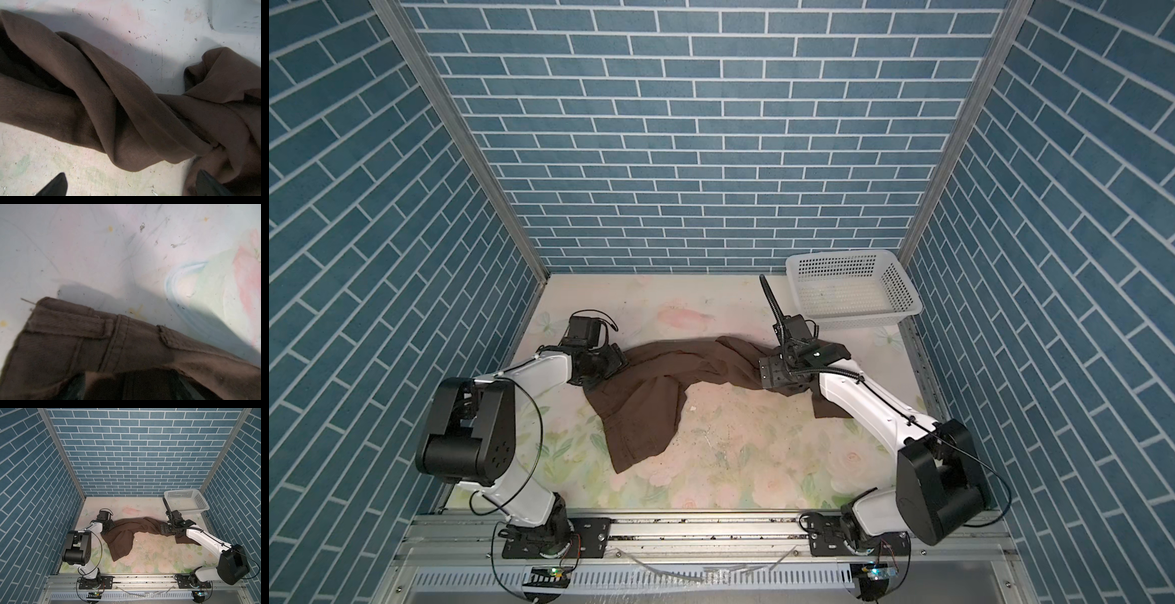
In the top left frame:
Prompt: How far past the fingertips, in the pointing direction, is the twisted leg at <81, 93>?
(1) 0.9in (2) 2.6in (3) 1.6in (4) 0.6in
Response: 2

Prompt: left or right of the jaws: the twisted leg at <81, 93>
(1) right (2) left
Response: 2

